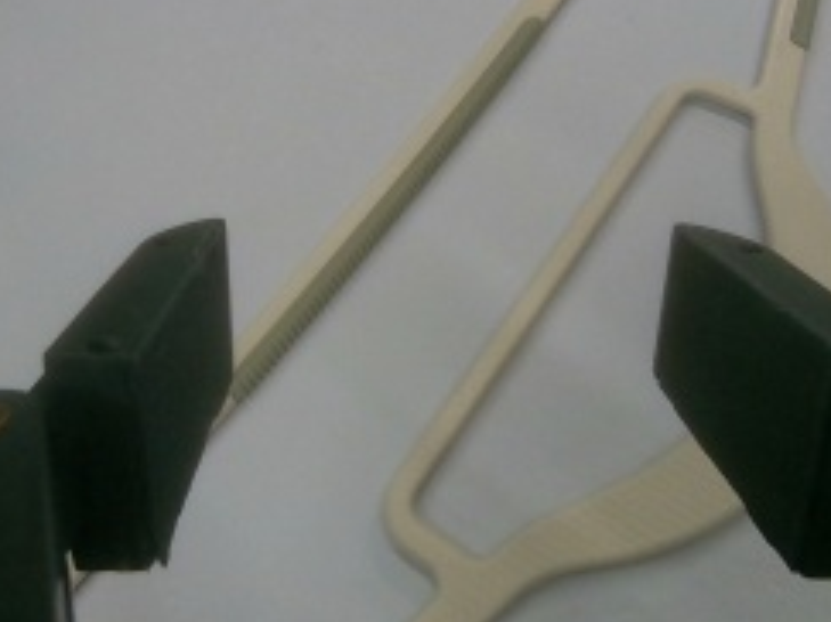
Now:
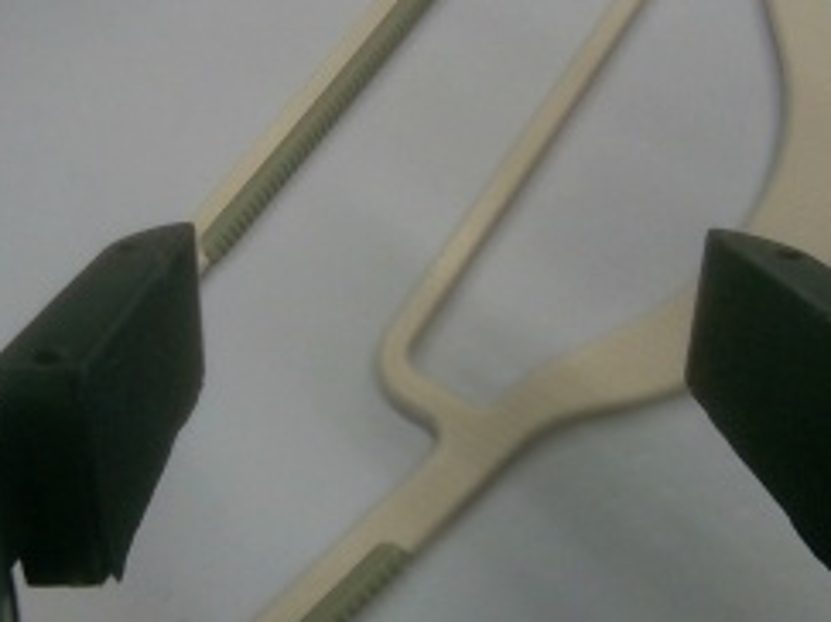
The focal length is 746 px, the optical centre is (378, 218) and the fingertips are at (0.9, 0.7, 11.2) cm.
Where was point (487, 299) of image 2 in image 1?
[485, 456]
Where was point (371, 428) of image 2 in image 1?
[376, 576]
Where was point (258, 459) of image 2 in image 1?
[270, 599]
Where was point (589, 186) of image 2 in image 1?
[585, 344]
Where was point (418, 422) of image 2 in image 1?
[420, 569]
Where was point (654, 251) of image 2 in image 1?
[643, 410]
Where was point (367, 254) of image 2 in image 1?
[379, 403]
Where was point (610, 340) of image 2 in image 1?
[599, 497]
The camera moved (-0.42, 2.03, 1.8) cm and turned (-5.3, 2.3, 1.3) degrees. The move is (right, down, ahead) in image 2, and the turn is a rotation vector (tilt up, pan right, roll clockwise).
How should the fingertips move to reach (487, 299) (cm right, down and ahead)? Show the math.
Match in image 1: (485, 456)
Lens distortion: small
Without the rotation = (485, 456) rotated by (5.3, -2.3, -1.3) degrees = (457, 379)
Shift in y = 379 − 299 = 80 px
Pixels from centre = 379 − 218 = 161 px
Depth = (focal length × move down − pixels from centre × move ahead) / shift = (746 × 2.03 − 161 × 1.8) / 80 = (1514.38 − 289.8) / 80 = 1224.58 / 80 = 15.3 cm
Right of the camera = (x − centre x) × depth / focal length = (487 − 378) × 15.3 / 746 = 2.2 cm
Down from the camera = (y − centre y) × depth / focal length = (299 − 218) × 15.3 / 746 = 1.7 cm
Offset = (right, down, depth) − fingertips = (2.2, 1.7, 15.3) − (0.9, 0.7, 11.2) = (1.3, 1.0, 4.1) cm
Between the fingers? no
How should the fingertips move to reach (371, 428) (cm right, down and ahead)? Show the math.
Match in image 1: (376, 576)
Lens distortion: small
Without the rotation = (376, 576) rotated by (5.3, -2.3, -1.3) degrees = (354, 495)
Shift in y = 495 − 428 = 67 px
Pixels from centre = 495 − 218 = 277 px
Depth = (focal length × move down − pixels from centre × move ahead) / shift = (746 × 2.03 − 277 × 1.8) / 67 = (1514.38 − 498.6) / 67 = 1015.78 / 67 = 15.2 cm
Right of the camera = (x − centre x) × depth / focal length = (371 − 378) × 15.2 / 746 = -0.1 cm
Down from the camera = (y − centre y) × depth / focal length = (428 − 218) × 15.2 / 746 = 4.3 cm
Offset = (right, down, depth) − fingertips = (-0.1, 4.3, 15.2) − (0.9, 0.7, 11.2) = (-1.0, 3.6, 4.0) cm
Between the fingers? no
